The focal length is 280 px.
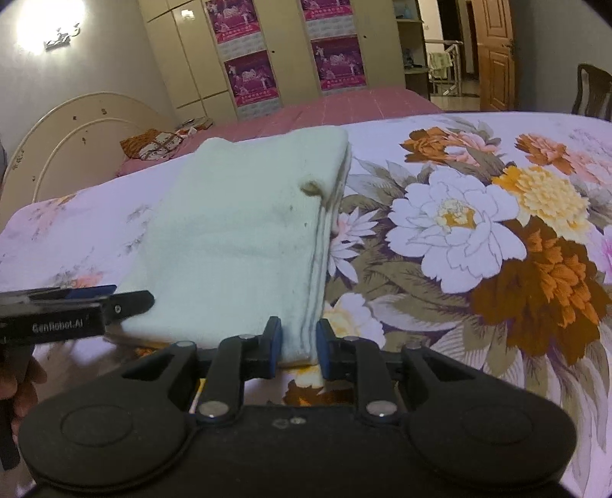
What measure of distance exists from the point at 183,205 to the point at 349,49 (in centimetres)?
240.4

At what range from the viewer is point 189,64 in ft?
6.462

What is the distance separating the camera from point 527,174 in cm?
22.6

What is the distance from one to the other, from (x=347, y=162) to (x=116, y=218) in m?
0.339

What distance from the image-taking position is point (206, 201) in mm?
231

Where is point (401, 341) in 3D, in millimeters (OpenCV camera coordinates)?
(57, 44, 150)

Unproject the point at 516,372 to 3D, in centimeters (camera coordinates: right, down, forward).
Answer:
(11.7, 5.9, 11.3)

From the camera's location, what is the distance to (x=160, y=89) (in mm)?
2024

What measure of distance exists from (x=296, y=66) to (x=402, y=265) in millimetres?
2440

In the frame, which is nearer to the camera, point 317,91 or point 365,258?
point 365,258

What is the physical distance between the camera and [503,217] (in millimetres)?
194

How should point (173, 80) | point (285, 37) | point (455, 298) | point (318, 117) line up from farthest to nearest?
point (173, 80), point (285, 37), point (318, 117), point (455, 298)

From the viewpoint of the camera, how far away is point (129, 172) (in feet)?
4.946

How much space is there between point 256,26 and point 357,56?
2.888 ft

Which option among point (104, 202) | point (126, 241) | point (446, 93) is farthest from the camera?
point (446, 93)

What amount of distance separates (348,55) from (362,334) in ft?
8.156

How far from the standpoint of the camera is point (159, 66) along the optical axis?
1958 mm

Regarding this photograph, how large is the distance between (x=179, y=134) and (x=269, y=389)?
89.29 inches

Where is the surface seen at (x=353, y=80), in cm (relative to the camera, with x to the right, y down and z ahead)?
(44.7, -153.5, 204.0)

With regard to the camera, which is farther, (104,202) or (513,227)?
(104,202)

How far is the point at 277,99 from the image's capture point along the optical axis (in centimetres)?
220.5

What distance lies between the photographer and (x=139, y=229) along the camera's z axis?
1.048 feet

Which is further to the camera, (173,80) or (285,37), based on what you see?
(173,80)
